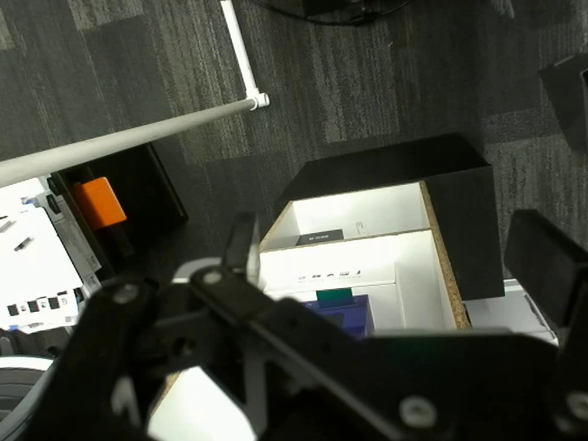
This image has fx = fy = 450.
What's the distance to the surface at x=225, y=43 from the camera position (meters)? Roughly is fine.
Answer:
1.39 m
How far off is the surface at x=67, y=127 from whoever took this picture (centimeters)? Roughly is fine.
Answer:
158 cm
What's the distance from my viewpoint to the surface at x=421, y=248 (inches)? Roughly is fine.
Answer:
27 in
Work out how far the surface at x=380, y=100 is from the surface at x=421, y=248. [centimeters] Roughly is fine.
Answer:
80 cm
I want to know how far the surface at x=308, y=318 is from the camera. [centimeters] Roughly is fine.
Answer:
9 cm
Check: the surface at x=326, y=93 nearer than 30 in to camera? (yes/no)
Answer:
No
